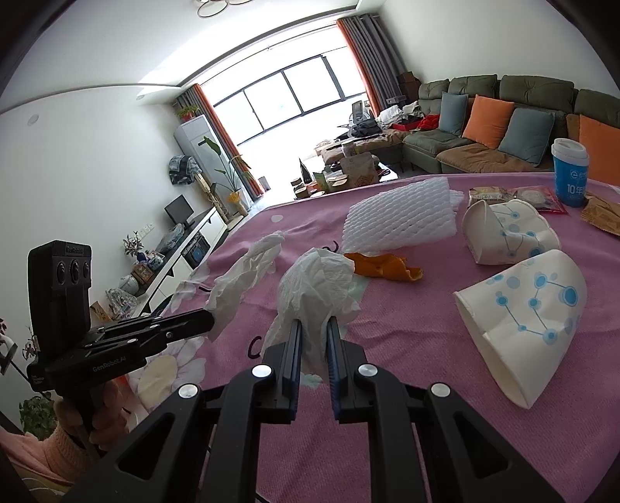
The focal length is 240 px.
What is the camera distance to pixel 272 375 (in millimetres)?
77

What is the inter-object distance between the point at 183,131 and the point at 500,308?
3624 mm

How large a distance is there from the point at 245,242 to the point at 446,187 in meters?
0.311

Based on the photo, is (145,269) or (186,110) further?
(186,110)

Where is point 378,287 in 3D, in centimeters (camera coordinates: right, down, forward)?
(5.5, 1.6, 19.2)

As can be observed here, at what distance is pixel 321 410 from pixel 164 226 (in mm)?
2700

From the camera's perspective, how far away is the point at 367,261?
0.203m

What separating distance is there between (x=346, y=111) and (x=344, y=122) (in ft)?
0.758

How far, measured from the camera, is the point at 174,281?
1791 millimetres

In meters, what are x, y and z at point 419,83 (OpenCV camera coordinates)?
(1.367, -2.355, 2.115)

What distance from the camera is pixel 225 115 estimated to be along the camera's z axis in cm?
379.0

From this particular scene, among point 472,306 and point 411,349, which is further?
point 411,349

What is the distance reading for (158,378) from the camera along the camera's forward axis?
207 mm

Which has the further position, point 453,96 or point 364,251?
point 453,96

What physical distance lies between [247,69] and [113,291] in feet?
12.657

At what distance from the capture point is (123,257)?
1.603 meters

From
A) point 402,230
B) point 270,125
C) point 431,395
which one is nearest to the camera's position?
point 431,395

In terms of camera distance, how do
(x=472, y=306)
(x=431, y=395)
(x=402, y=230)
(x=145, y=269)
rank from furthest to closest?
1. (x=145, y=269)
2. (x=402, y=230)
3. (x=472, y=306)
4. (x=431, y=395)

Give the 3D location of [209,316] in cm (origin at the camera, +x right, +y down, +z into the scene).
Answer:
(-8.7, 4.1, 18.6)

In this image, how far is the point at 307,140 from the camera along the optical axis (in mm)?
4130

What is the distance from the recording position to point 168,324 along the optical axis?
164 millimetres

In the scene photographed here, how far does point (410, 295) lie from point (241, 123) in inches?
196.38

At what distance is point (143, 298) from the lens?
146.1 cm
